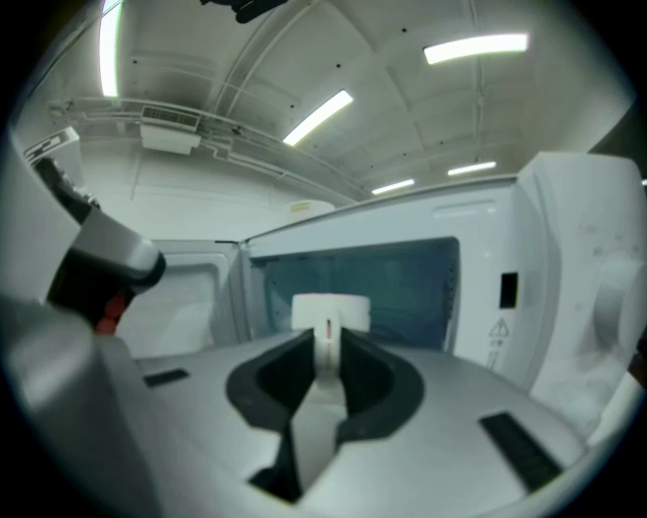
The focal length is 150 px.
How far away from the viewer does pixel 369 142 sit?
3.258 meters

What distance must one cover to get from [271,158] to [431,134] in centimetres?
384.9

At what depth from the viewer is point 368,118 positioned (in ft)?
8.227

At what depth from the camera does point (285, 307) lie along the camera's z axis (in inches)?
12.39

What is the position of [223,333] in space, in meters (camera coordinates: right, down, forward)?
(-0.169, 0.130, 0.207)

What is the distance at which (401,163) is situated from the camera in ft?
13.137

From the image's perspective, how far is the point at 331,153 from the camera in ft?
12.212

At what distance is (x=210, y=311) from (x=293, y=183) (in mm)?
4025

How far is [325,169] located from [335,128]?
55.48 inches

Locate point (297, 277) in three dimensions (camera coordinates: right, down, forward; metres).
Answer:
(-0.067, 0.053, 0.348)

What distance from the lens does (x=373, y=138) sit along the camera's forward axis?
310.1cm

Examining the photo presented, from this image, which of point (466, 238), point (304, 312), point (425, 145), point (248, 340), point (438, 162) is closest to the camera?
point (466, 238)

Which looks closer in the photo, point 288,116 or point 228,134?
point 228,134

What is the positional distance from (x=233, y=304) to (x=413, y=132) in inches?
176.29

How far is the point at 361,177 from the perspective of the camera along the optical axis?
194.56 inches

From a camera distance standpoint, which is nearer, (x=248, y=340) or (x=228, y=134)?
(x=248, y=340)

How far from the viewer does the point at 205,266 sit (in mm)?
199

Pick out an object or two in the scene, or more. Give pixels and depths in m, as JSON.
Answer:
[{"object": "cup", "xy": [330, 308], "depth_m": 0.108}]
